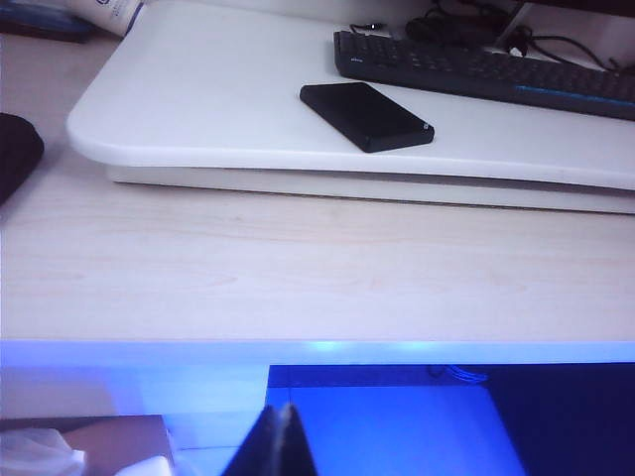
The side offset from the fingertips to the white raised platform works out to 0.110 m to the left.
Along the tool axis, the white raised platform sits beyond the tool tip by 0.354 m.
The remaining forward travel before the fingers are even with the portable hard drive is 0.349 m.
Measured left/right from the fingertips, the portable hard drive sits 0.044 m to the right.
